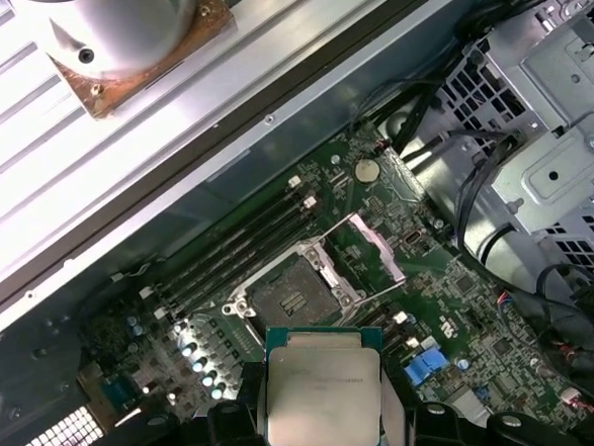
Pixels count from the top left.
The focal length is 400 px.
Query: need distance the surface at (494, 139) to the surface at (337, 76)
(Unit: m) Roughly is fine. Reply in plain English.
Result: Measured in 3D, the distance from the surface at (494, 139) to the surface at (337, 76) is 0.18 m.
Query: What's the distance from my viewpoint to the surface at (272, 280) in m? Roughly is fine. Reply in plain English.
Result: From the viewpoint of this photo, the surface at (272, 280) is 0.33 m away.
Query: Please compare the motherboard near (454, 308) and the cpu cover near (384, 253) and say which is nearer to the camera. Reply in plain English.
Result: When the motherboard near (454, 308) and the cpu cover near (384, 253) are compared by distance to the camera, the closer is the cpu cover.
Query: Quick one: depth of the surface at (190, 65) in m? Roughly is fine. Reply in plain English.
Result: The depth of the surface at (190, 65) is 0.37 m.
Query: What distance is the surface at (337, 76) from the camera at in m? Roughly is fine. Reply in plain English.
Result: Measured from the camera, the surface at (337, 76) is 0.19 m away.
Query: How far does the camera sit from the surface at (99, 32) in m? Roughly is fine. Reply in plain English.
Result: The surface at (99, 32) sits 0.31 m from the camera.
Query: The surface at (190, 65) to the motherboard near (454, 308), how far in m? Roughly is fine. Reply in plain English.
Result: Going straight from the surface at (190, 65) to the motherboard near (454, 308) covers 0.31 m.
